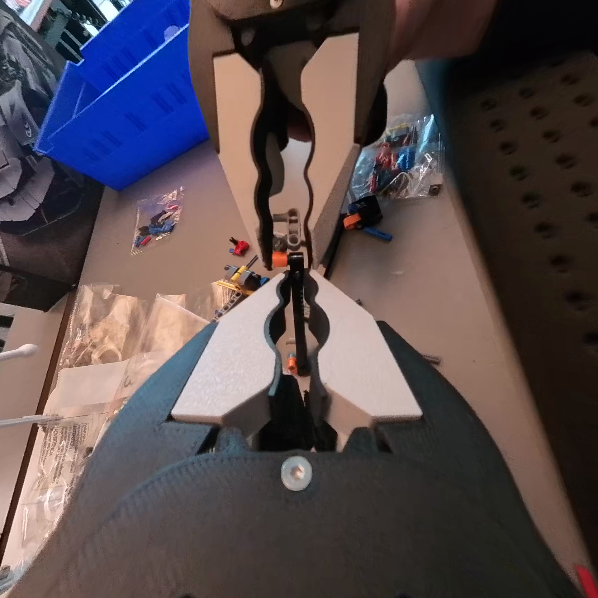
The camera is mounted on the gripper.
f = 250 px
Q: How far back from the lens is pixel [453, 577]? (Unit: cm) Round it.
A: 4 centimeters
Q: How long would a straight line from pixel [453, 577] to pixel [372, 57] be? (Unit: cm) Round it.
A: 16 centimeters
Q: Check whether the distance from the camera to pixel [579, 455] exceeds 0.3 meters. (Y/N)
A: N
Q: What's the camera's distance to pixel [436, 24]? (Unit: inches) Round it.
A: 6 inches
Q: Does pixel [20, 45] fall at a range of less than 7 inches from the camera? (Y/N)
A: N
